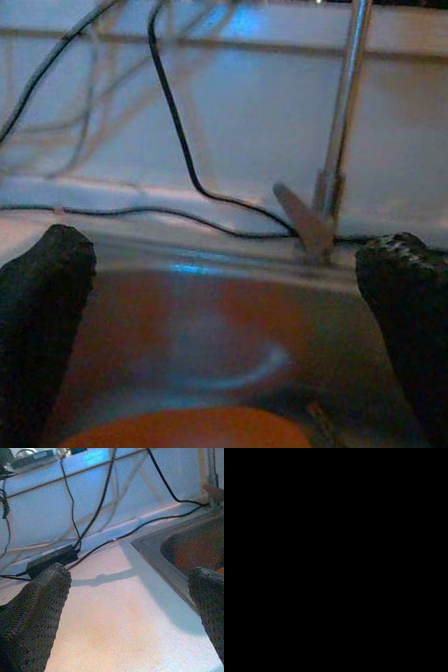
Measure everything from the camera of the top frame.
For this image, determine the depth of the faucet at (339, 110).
Approx. 14.6 inches

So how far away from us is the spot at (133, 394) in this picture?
Approx. 16.0 inches

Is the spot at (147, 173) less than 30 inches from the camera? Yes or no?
Yes

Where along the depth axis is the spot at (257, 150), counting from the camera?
Approx. 17.0 inches

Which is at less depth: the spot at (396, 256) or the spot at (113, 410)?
The spot at (396, 256)

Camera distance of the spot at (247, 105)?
Approx. 16.3 inches

